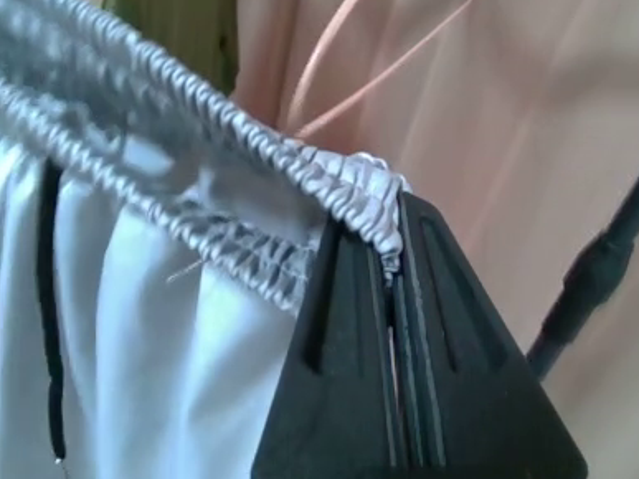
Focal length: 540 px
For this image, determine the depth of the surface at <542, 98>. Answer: 0.559 metres
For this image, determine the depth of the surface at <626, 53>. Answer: 0.509 metres
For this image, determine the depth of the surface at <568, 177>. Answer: 0.588 metres
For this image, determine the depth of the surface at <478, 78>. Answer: 0.578 metres
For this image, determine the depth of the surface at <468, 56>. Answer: 0.573 metres
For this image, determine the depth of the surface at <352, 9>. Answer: 0.594 metres
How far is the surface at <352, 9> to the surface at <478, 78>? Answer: 0.160 metres
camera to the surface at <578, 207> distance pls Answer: 0.600 metres
